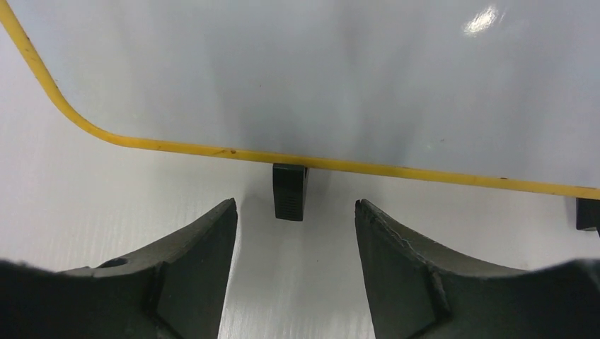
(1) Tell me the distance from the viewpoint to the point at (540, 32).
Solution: Approximately 0.088 m.
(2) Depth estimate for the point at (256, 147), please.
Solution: The camera is 0.131 m from the point at (256, 147).
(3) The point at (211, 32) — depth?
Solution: It's roughly 0.098 m from the lens.
